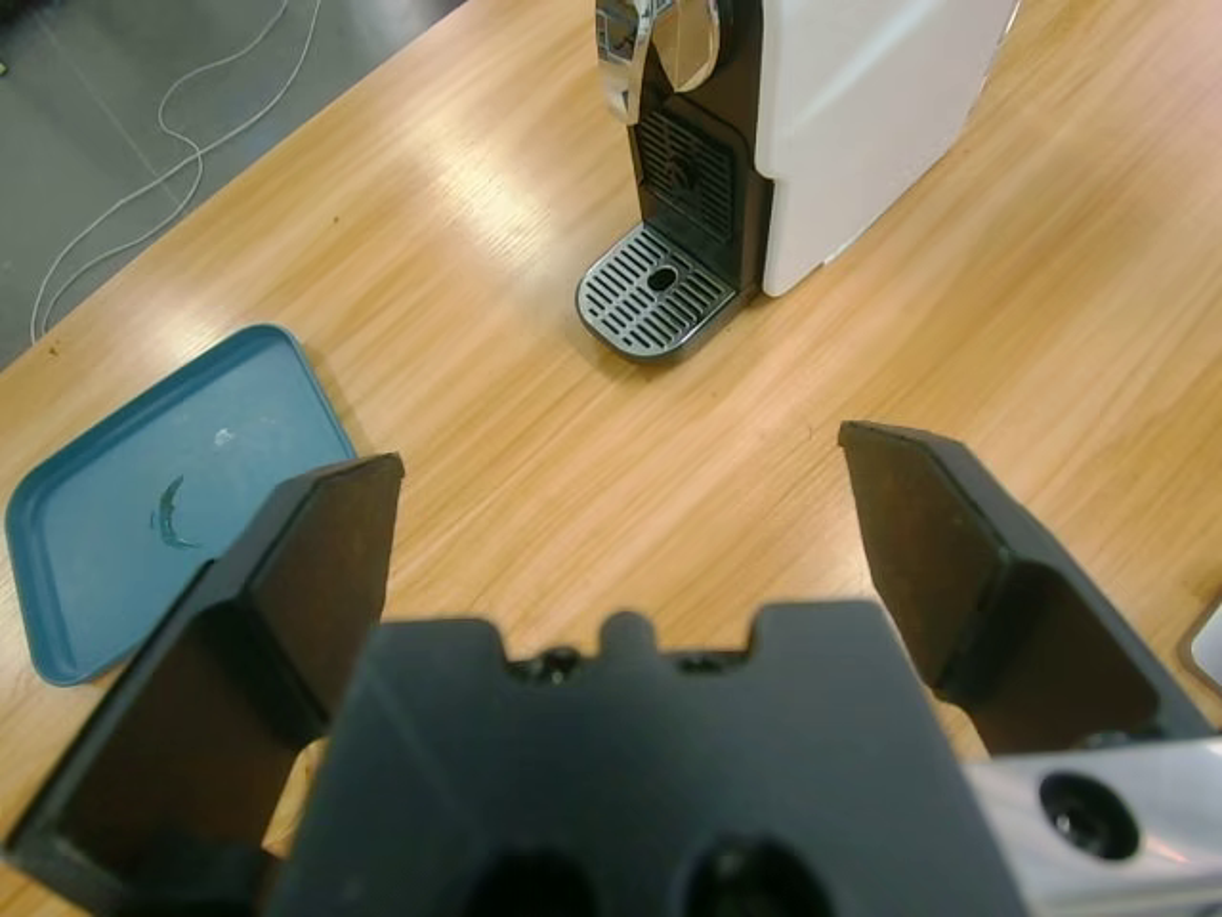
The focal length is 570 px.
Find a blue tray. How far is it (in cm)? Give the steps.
Position in the image: (111, 524)
Endpoints: (22, 603), (321, 391)
Apparent size = sqrt((321 - 22)^2 + (603 - 391)^2) = 367 px
Actual size: about 24.0 cm
Distance = focal length * actual size / apparent size = 570 * 24.0 / 367 = 37.3 cm
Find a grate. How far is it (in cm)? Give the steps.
Position in the image: (646, 297)
Endpoints: (613, 346), (687, 253)
Apparent size = sqrt((687 - 613)^2 + (346 - 253)^2) = 119 px
Actual size: about 7.5 cm
Distance = focal length * actual size / apparent size = 570 * 7.5 / 119 = 35.9 cm
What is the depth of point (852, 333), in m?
0.345
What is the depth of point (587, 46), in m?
0.456
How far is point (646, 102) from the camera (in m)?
0.244
